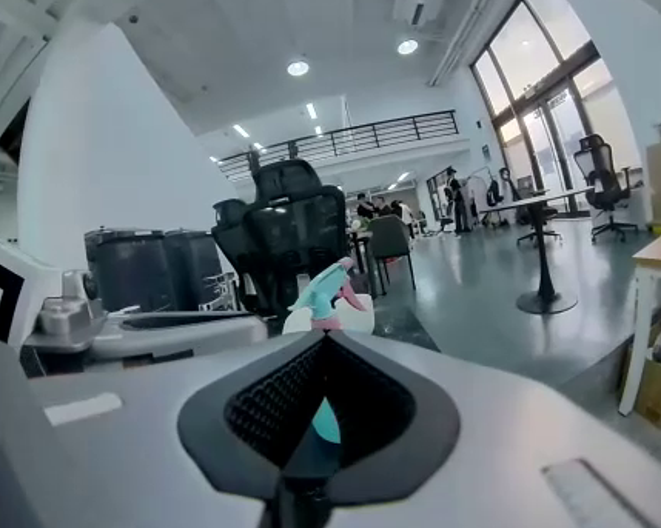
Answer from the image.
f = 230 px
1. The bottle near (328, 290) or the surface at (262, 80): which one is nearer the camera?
The bottle near (328, 290).
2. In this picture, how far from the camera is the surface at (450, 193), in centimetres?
Around 551.9 centimetres.
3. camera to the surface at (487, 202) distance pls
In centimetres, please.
Around 468.4 centimetres.
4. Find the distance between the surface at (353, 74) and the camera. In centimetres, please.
Around 507.1 centimetres.
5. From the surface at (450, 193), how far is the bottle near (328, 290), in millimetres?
Around 6414 millimetres.
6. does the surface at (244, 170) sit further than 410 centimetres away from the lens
Yes.
